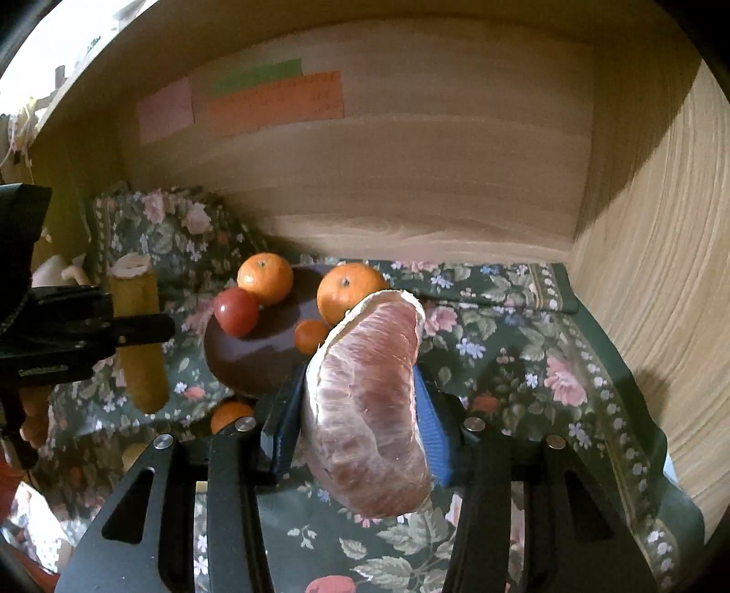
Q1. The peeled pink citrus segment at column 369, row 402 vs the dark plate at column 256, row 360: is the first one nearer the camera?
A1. yes

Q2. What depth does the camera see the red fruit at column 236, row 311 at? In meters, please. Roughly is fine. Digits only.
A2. 0.25

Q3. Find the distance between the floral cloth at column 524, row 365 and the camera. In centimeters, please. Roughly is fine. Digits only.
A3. 23

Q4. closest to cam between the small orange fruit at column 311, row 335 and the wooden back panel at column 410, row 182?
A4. small orange fruit

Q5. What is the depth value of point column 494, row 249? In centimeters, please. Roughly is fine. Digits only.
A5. 35

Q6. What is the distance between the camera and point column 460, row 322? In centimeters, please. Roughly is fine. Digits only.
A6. 28

